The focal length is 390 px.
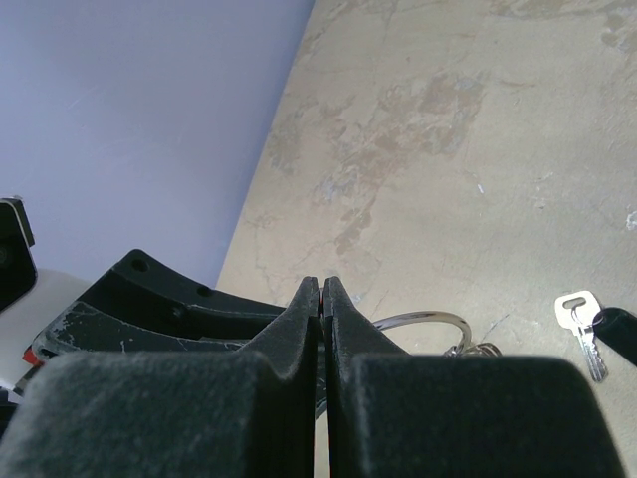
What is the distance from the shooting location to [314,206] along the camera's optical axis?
0.495 metres

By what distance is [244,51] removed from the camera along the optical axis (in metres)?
0.645

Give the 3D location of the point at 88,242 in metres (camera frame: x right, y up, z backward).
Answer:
(-0.348, 0.003, -0.569)

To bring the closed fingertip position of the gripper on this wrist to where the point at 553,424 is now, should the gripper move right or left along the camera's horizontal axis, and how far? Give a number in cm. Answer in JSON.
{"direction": "right", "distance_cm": 1.9}

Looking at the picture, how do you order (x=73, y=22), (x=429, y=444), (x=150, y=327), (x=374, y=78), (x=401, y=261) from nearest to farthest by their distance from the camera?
(x=429, y=444), (x=150, y=327), (x=401, y=261), (x=374, y=78), (x=73, y=22)

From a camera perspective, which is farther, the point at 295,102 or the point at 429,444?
the point at 295,102

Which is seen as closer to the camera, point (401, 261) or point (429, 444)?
point (429, 444)

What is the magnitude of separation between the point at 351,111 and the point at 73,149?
38.9cm

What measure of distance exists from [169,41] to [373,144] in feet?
1.233

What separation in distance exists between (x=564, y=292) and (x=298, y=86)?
0.502 m

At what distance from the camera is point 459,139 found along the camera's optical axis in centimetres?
34.8

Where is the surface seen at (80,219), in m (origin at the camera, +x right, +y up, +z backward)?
(-0.353, 0.035, -0.558)

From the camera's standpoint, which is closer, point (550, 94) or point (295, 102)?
point (550, 94)

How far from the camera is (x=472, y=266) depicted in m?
0.307

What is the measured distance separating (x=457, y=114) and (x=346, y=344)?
1.076 ft

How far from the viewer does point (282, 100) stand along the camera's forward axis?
0.646 metres

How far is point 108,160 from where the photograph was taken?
0.565 m

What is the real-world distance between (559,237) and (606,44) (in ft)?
0.465

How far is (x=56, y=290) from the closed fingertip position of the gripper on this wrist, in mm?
121

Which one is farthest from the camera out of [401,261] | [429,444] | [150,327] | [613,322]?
[401,261]

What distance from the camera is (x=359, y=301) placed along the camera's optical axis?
0.391 meters

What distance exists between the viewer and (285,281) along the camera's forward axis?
50.1 centimetres

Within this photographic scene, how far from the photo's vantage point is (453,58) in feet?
1.241

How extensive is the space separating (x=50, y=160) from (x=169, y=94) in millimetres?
192

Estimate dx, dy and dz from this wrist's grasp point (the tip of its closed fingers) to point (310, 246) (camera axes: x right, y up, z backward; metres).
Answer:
(-0.017, 0.013, -0.330)

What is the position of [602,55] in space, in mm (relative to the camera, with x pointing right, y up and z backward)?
(195, 133, -271)

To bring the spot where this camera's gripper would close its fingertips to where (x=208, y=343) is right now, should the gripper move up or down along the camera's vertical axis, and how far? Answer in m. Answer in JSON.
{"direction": "down", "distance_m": 0.024}
